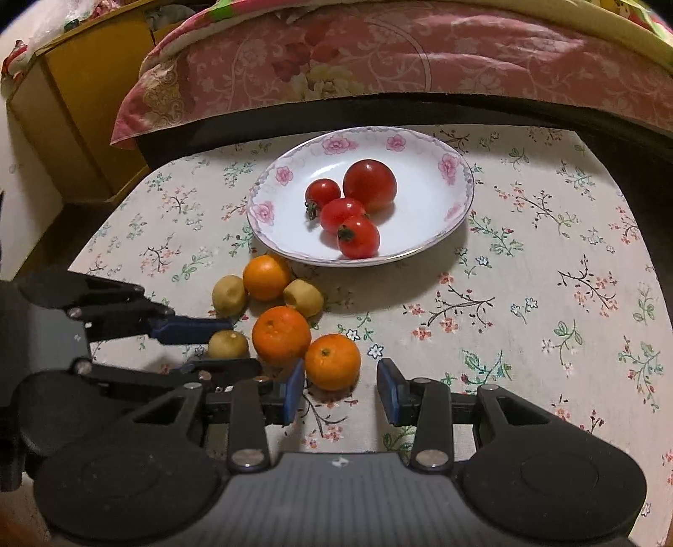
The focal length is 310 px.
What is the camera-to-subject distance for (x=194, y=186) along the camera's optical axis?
0.346 meters

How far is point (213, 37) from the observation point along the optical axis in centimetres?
28.3

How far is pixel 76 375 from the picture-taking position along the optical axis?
95mm

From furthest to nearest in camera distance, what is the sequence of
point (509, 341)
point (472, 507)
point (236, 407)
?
point (509, 341) > point (236, 407) > point (472, 507)

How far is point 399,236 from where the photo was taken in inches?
9.03

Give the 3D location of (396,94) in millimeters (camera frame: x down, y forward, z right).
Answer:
(-211, 280, 60)

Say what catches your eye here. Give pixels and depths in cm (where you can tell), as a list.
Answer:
- small orange [332,361]: 16.5 cm
- table [547,294]: 18.5 cm
- white plate [420,235]
- pink quilt [378,55]: 25.3 cm

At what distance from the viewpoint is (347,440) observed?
160 mm

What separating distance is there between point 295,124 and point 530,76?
0.914ft

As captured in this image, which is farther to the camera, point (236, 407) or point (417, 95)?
point (417, 95)

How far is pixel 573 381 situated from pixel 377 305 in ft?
0.460

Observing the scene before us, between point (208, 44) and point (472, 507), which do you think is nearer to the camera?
point (472, 507)

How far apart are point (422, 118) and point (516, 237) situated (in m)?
0.170

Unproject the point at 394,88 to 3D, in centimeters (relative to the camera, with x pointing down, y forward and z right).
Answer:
(-21.4, 27.2, 5.7)

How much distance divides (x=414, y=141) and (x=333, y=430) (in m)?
0.256

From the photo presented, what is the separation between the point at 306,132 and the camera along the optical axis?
1.148 feet

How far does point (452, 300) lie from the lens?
0.653ft

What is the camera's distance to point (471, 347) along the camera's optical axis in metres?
0.178
